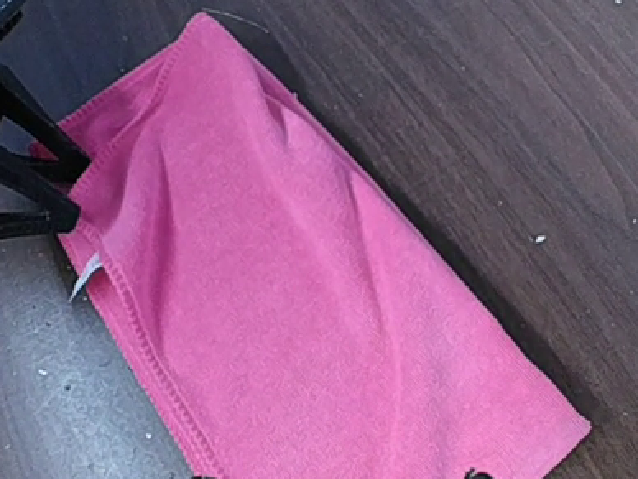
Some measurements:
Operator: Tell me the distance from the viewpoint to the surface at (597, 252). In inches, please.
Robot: It's 9.9 inches away.
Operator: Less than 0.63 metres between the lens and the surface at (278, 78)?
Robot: Yes.
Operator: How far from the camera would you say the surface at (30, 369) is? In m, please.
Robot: Maybe 0.273 metres.
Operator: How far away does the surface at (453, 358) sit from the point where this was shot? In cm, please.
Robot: 22.8 centimetres.
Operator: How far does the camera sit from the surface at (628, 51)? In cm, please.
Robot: It's 28.7 centimetres away.
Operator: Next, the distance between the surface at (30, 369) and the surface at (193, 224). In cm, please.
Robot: Close to 12.4 centimetres.
